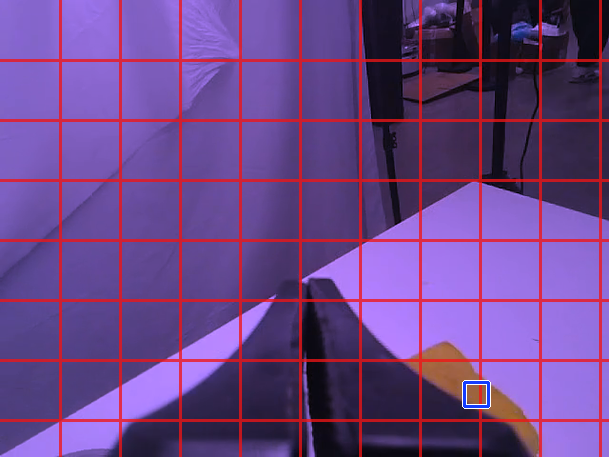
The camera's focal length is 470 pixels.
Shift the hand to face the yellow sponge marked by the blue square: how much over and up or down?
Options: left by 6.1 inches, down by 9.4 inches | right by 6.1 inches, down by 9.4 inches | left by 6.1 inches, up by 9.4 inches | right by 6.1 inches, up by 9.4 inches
right by 6.1 inches, down by 9.4 inches
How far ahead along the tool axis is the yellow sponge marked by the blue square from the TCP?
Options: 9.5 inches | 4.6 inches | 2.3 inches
9.5 inches
